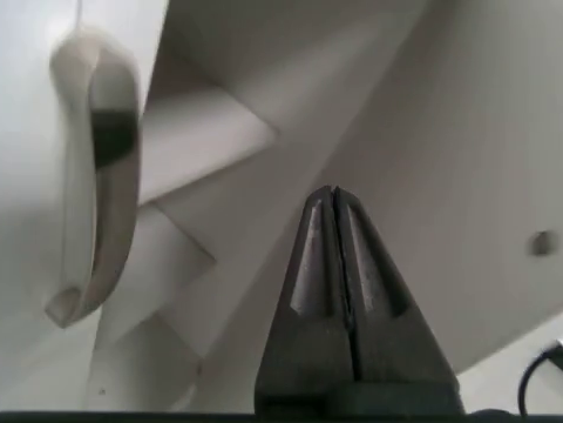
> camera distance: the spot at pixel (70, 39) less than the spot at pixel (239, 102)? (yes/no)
yes
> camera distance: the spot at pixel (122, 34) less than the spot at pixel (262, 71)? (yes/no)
yes
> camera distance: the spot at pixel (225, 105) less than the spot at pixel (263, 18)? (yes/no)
no
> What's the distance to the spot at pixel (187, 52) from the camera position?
40.2 cm
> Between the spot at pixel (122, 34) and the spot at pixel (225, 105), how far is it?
27.5 cm
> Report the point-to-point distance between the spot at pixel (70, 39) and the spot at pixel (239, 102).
29.9 cm
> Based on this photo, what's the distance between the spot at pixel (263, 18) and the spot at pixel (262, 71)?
5.2 cm
